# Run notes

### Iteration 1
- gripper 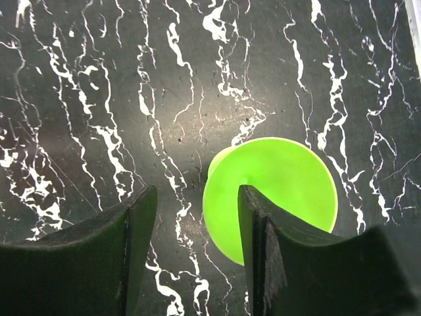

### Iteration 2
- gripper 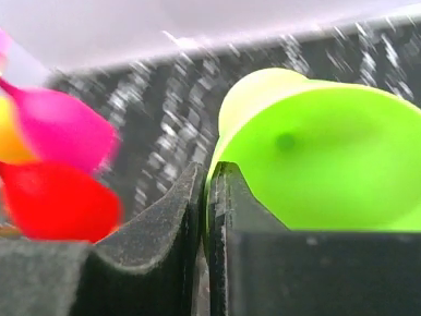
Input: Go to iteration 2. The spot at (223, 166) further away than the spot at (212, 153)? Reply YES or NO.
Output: NO
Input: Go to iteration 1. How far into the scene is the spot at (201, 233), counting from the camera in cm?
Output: About 32.4 cm
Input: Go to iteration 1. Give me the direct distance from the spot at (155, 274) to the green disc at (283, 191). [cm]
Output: About 21.8 cm
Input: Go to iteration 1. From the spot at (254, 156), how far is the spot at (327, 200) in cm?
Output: About 5.3 cm
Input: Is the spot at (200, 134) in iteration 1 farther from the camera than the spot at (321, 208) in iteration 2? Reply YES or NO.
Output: YES
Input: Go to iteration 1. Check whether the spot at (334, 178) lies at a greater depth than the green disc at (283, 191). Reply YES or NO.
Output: YES
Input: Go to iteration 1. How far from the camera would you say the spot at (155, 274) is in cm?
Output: About 32.5 cm
